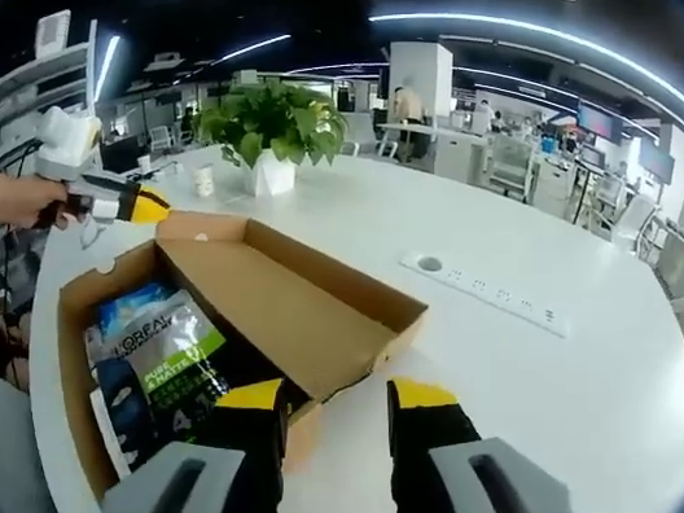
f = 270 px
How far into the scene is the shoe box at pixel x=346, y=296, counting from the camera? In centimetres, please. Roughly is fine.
31
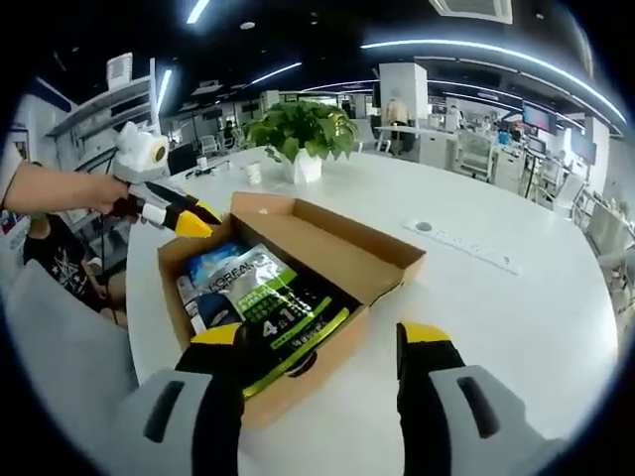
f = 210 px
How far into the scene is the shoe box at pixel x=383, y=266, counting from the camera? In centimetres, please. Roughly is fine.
30
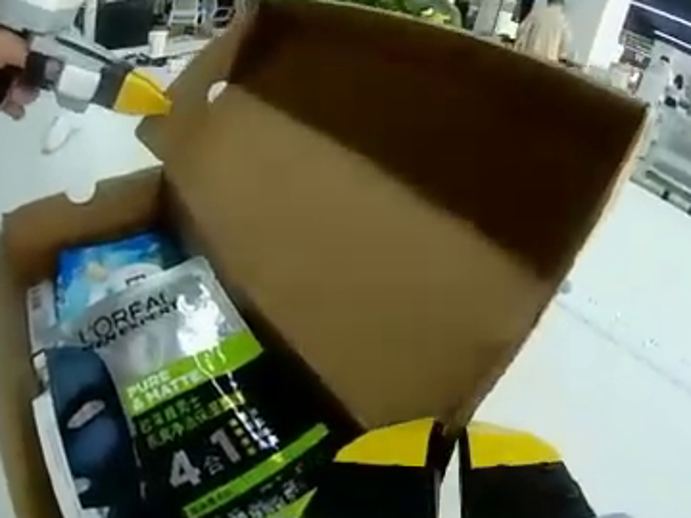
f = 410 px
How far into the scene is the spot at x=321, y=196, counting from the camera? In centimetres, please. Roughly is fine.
20
